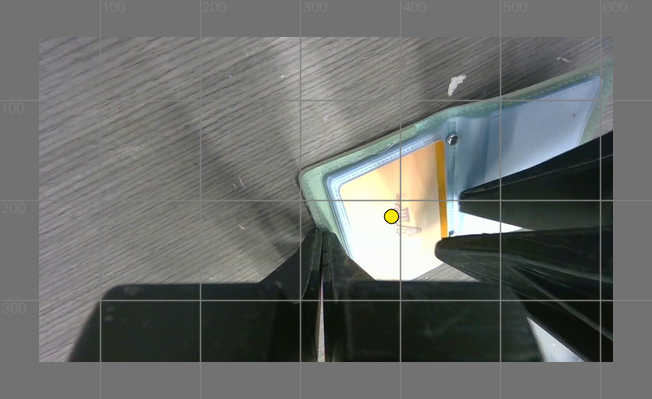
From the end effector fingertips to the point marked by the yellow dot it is 4 centimeters.
